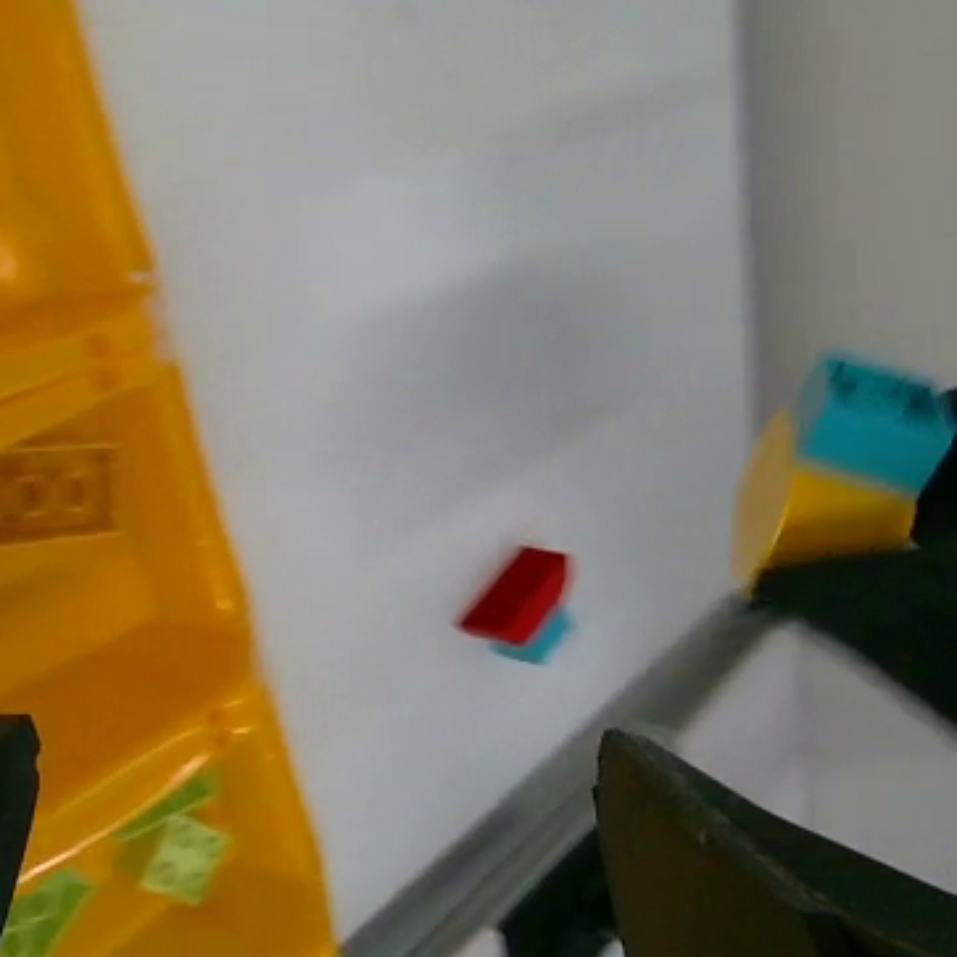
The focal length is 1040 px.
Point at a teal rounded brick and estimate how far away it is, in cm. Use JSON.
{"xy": [873, 423], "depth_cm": 25.6}
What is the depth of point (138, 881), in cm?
40.2
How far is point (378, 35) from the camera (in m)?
0.426
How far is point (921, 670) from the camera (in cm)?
25.9
